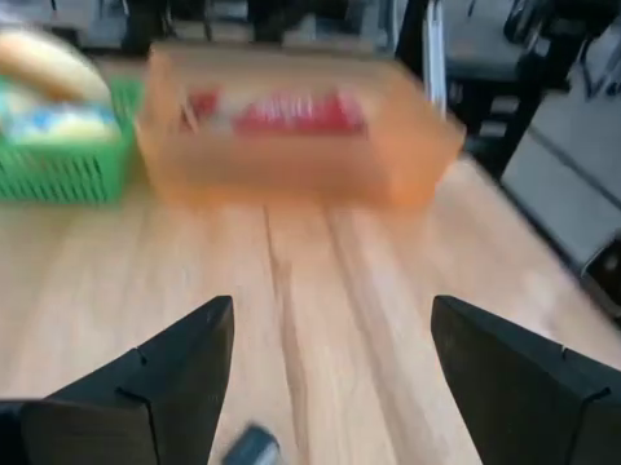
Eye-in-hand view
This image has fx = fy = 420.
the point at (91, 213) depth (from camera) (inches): 11.9
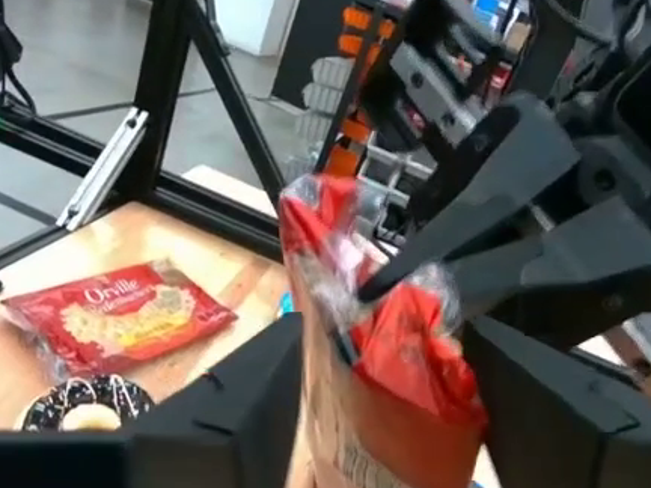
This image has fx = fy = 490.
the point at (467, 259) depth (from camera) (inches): 4.7
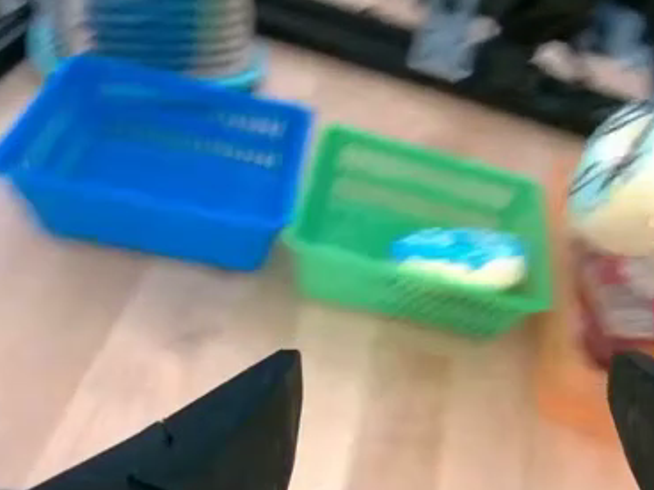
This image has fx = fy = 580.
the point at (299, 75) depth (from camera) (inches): 20.0
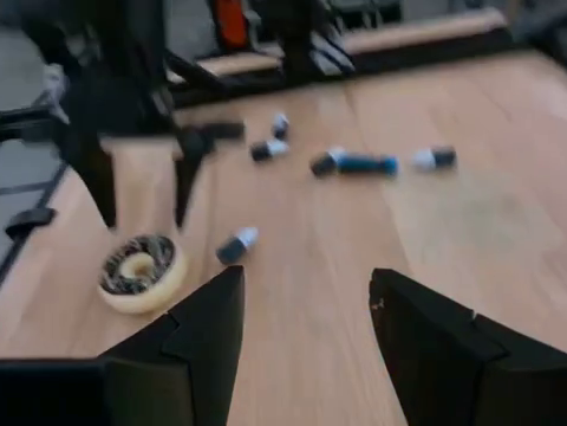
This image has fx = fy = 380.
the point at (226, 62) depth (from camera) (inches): 27.4
